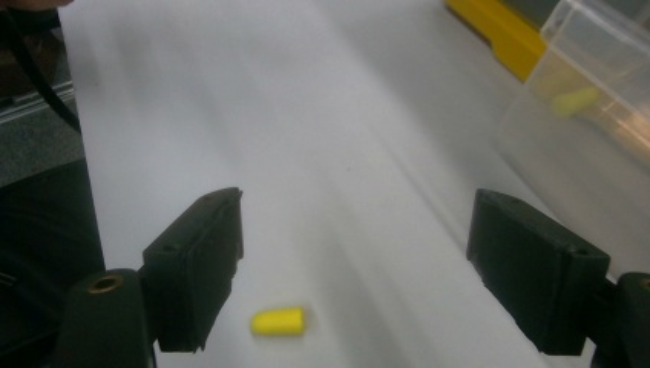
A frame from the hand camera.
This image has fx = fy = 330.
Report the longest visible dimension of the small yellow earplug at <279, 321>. ~2.5cm
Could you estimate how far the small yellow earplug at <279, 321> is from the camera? ~15.2cm
